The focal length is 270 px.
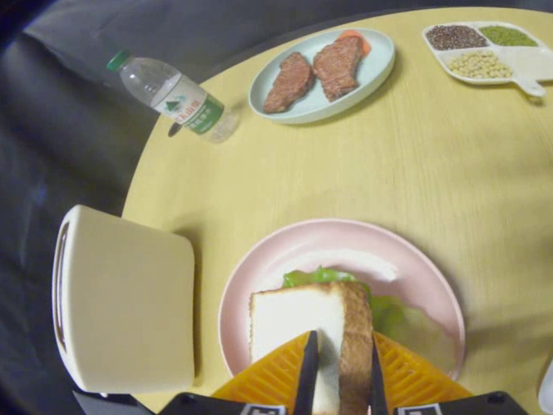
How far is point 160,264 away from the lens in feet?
0.93

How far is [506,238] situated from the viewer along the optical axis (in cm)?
15.3

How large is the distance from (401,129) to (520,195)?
0.468 ft

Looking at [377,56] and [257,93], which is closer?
[377,56]

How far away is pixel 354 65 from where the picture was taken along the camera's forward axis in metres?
0.30

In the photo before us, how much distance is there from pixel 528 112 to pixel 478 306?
230 mm

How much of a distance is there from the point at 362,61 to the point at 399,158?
0.20 meters

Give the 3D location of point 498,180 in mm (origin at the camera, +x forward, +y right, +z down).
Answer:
(172, 182, -31)

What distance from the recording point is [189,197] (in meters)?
0.41

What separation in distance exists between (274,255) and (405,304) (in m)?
0.13

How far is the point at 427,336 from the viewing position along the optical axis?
144 millimetres

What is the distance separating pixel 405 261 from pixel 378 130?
0.17m

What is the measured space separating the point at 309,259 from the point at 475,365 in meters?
0.17

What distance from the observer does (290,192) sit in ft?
0.98

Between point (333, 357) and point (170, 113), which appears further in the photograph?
point (170, 113)

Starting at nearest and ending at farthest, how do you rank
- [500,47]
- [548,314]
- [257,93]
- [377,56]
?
[548,314], [500,47], [377,56], [257,93]

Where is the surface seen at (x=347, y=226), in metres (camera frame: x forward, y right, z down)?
(0.208, 0.055, 0.017)

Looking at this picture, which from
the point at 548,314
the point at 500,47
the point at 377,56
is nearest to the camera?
the point at 548,314

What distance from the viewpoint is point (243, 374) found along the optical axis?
0.09 metres

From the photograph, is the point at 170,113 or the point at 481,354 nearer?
the point at 481,354

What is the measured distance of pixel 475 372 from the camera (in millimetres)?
125

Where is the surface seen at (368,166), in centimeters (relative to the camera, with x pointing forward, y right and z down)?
(25.4, 8.9, -4.7)

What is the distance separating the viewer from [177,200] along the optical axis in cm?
43.3
